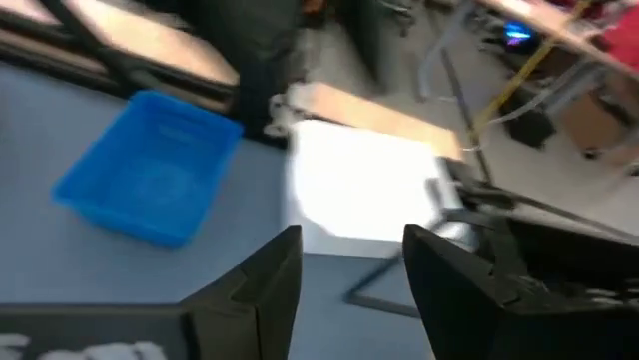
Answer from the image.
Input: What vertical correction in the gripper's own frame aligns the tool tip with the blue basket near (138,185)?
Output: Move 7.0 cm down.
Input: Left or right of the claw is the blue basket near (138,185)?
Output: Pretty sure it's left.
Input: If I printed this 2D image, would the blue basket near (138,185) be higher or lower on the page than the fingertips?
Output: In the 2D image, the blue basket near (138,185) appears higher than the fingertips.
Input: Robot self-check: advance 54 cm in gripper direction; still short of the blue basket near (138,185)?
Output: No
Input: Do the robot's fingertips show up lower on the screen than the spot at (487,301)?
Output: No.
